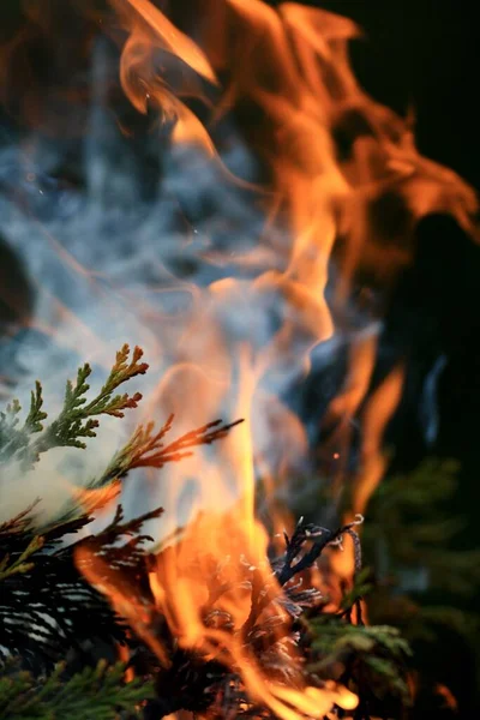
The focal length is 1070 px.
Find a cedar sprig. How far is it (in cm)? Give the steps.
Pixel: (161, 451)
Edge pixels: (96, 483), (243, 420)
Size in pixels = sqrt((243 - 96)^2 + (483 - 420)^2) = 160 px
Physical size ≈ 8.0 cm
Depth = focal length * physical size / size in pixels = 1070 * 8.0 / 160 = 53.5 cm
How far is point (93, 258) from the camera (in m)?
0.709
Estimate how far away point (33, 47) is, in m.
0.711
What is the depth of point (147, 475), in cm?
66.9
